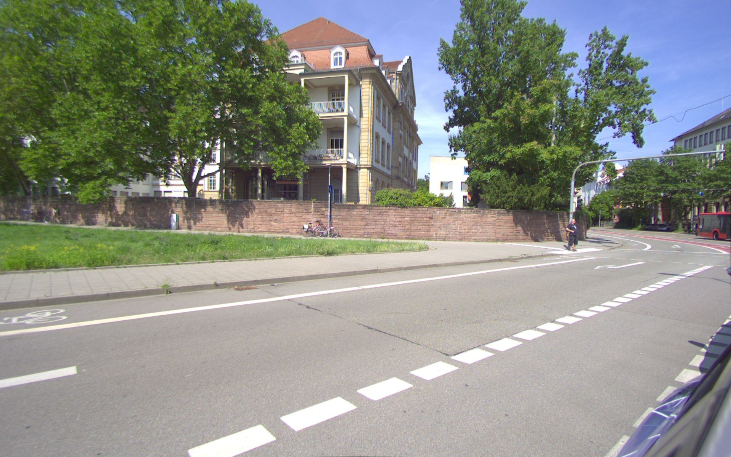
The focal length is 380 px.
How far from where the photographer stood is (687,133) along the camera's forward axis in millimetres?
78436

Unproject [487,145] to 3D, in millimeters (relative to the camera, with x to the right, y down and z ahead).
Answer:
(10036, -5982, 29892)

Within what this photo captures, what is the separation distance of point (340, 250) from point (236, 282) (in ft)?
20.4

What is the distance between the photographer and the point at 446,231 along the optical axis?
2579 centimetres

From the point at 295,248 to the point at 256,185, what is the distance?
26367 millimetres

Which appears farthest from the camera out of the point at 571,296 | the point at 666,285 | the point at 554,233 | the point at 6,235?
the point at 554,233

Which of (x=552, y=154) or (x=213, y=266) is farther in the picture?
(x=552, y=154)

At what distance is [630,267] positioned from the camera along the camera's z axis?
44.7 ft

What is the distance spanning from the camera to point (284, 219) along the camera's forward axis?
84.4 feet

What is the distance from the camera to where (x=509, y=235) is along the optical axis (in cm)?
2747

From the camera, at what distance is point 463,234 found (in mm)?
26178

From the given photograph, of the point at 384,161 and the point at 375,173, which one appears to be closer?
the point at 375,173

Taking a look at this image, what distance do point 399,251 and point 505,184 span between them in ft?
46.6

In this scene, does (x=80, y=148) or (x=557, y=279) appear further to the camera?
(x=80, y=148)

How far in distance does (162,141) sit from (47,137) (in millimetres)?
10410

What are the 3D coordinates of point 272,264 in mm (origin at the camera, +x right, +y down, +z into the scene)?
(-2638, 1160, 11375)

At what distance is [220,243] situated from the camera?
53.8 ft

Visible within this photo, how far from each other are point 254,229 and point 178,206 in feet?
21.3

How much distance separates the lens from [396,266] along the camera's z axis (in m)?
12.0

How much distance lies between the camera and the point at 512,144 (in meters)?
32.9

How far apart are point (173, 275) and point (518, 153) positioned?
79.4 ft

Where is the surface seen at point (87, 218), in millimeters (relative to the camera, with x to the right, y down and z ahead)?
(-22697, -464, 31376)

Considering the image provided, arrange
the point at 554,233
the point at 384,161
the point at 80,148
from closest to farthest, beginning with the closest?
the point at 80,148 → the point at 554,233 → the point at 384,161
